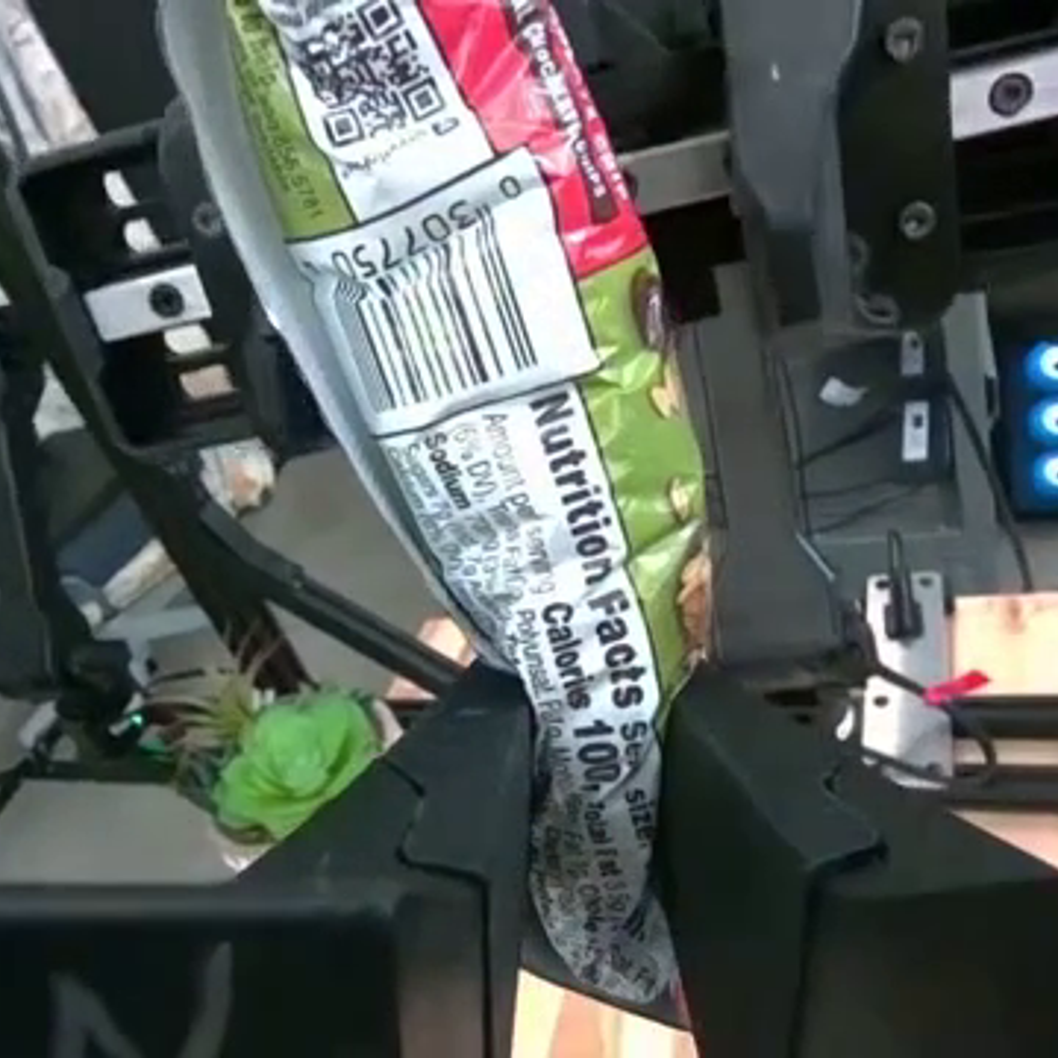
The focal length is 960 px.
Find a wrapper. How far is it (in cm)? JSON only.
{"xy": [480, 348], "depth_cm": 7.5}
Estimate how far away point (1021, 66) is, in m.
0.143
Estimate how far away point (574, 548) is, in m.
0.081
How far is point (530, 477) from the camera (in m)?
0.079
